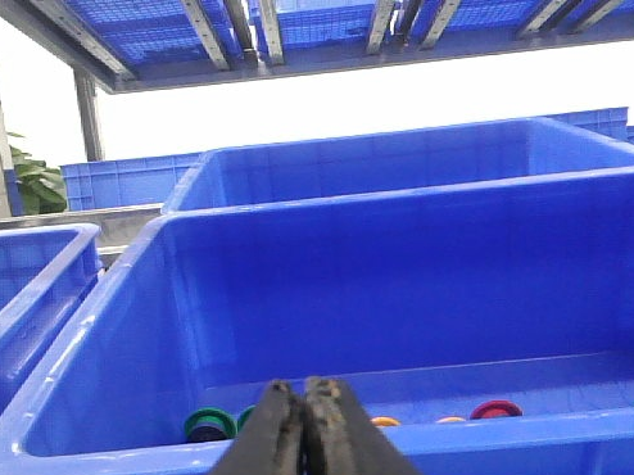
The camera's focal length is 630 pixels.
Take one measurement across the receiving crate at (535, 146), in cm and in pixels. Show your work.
Actual size ≈ 43.3 cm
Opposite edges: (180, 183), (611, 139)
Size in the image = sqrt((611 - 180)^2 + (183 - 139)^2) = 433 px
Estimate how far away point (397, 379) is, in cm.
53.7
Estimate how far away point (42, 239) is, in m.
0.50
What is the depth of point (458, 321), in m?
0.53
